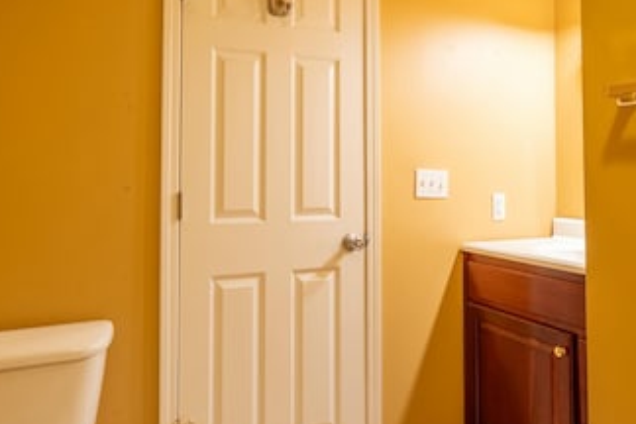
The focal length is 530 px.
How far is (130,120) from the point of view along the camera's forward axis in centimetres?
164

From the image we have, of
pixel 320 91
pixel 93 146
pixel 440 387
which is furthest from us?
pixel 440 387

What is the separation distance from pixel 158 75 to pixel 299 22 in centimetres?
54

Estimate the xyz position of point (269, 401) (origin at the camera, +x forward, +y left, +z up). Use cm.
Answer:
(191, 17, -64)

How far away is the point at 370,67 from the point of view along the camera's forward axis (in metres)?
1.96

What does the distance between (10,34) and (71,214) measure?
568 millimetres

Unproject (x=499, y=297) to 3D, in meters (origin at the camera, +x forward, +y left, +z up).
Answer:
(2.06, -0.68, -0.31)

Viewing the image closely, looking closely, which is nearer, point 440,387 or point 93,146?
point 93,146

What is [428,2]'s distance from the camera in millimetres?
2085

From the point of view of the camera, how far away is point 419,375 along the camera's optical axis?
86.2 inches

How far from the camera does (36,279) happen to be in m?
1.57

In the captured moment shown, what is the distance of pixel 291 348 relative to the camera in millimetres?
1929

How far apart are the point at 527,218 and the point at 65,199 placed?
187 cm

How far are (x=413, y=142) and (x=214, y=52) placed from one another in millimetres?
863

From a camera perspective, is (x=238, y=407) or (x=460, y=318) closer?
(x=238, y=407)

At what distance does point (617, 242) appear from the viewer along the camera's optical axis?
1.10 m

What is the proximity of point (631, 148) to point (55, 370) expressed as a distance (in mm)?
1446

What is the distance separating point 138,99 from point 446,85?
1229mm

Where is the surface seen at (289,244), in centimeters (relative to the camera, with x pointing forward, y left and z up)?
(189, 10, -10)

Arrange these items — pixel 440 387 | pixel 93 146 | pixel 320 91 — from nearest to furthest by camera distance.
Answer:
pixel 93 146, pixel 320 91, pixel 440 387

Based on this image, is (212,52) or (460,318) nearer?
(212,52)

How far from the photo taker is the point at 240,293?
72.2 inches

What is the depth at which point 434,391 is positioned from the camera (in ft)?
7.30
